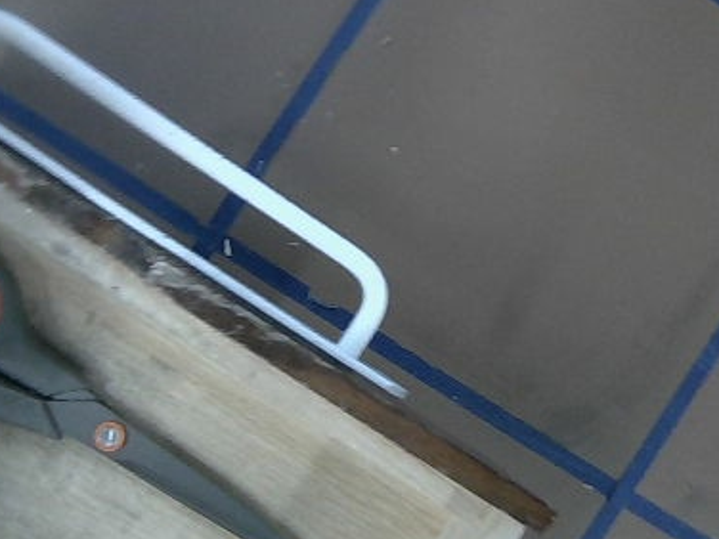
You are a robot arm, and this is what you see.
Going straight from the surface at (574, 515) to the surface at (522, 297) covers 11.5 cm.
Along the camera's viewing axis, the surface at (138, 174) is 43.7 cm out.
The surface at (301, 27) and the surface at (184, 289) are 21.2 cm apart.
The camera is separated from the surface at (522, 297) by 44.0 cm.
The 3D distance between the surface at (391, 257) and the surface at (666, 291) comes to 14.0 cm.
Measured from the camera, the surface at (666, 291) is 44.1 cm away.
